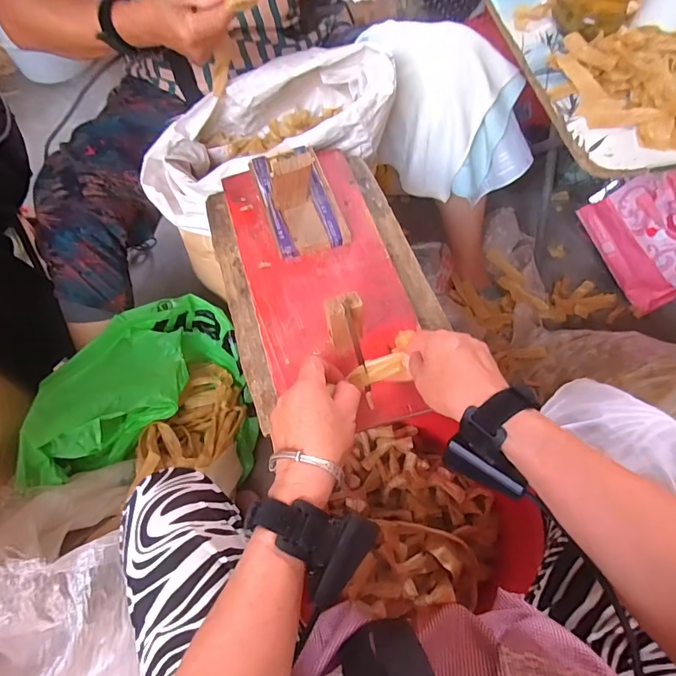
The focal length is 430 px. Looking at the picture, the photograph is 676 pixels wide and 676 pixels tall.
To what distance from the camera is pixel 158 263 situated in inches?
41.74

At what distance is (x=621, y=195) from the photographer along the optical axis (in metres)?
0.869

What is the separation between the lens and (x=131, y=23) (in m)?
0.522

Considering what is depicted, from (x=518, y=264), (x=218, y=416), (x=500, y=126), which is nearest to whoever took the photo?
(x=500, y=126)

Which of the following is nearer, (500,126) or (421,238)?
(500,126)

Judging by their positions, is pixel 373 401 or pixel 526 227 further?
pixel 526 227

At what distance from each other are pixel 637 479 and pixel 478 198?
64.2 cm

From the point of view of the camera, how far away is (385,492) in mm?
563

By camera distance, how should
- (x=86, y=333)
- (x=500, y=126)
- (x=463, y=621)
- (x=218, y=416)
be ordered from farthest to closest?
1. (x=218, y=416)
2. (x=86, y=333)
3. (x=500, y=126)
4. (x=463, y=621)

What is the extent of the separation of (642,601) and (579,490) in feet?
0.226

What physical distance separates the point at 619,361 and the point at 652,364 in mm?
56

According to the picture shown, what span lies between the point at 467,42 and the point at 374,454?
0.629 m

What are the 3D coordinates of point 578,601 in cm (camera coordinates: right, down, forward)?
(21.0, 23.0, 38.0)

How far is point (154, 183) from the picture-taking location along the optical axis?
2.356 feet

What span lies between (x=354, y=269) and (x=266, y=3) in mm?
465

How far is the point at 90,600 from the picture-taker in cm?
51.4

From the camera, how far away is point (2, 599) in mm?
483

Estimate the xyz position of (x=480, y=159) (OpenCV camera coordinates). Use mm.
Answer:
(245, -307, 747)

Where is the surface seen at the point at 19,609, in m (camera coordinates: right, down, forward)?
(-0.360, 0.307, 0.491)

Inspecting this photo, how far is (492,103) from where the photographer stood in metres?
0.670

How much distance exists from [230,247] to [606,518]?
464mm

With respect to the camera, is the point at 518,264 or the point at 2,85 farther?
the point at 2,85

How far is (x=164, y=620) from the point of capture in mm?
367
